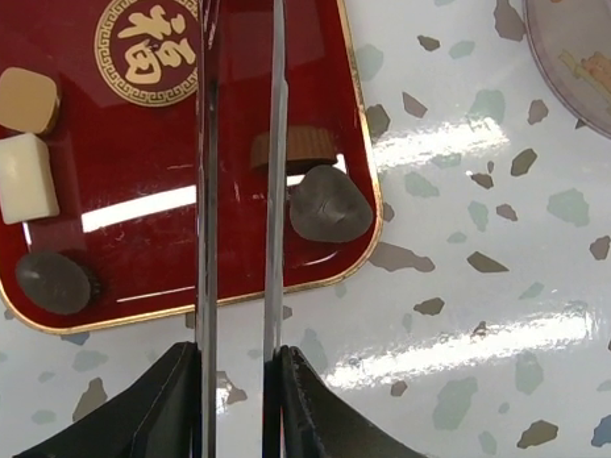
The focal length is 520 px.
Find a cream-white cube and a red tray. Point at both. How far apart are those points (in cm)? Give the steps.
Cream-white cube: at (17, 157), depth ≈ 21.7 cm
Red tray: at (15, 8), depth ≈ 23.2 cm
Offset across the image ≈ 7.2 cm
Depth offset = 23.2 − 21.7 = 1.5 cm
Distance = √(offset across the image² + depth offset²) = √(7.2² + 1.5²) = 7.4 cm
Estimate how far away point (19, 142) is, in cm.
21.6
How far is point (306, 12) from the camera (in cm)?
22.4
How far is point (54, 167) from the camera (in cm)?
23.4
